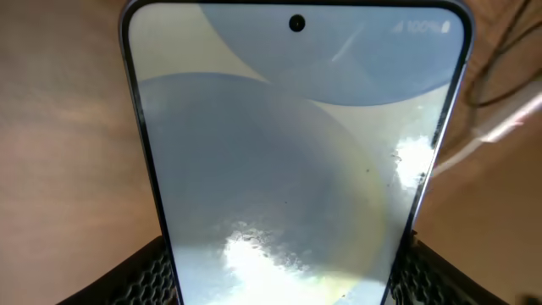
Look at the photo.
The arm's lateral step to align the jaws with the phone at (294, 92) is 0.6cm right.
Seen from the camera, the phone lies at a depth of 6.1cm.
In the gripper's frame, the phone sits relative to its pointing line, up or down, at 5.7cm up.
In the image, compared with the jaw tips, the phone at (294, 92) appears higher.
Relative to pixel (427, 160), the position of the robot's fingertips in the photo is lower.
